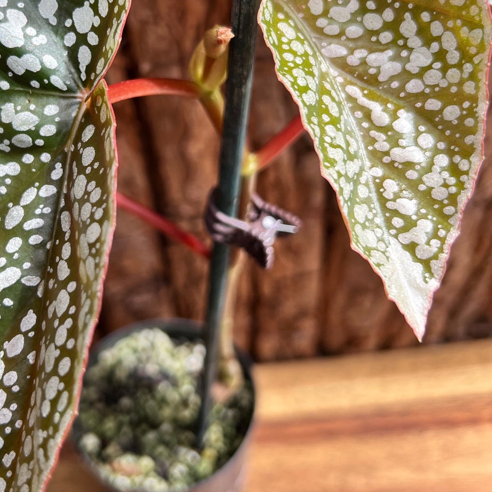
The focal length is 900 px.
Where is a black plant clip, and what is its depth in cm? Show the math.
Position in the image: (251, 227)
Endpoints: (204, 220), (297, 232)
Size in pixels = sqrt((297 - 204)^2 + (232 - 220)^2) = 94 px
Actual size ≈ 2.6 cm
Depth = focal length * actual size / size in pixels = 900 * 2.6 / 94 = 24.9 cm
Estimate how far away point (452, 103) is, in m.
0.206
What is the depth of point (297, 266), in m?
0.408
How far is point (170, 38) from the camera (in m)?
0.326
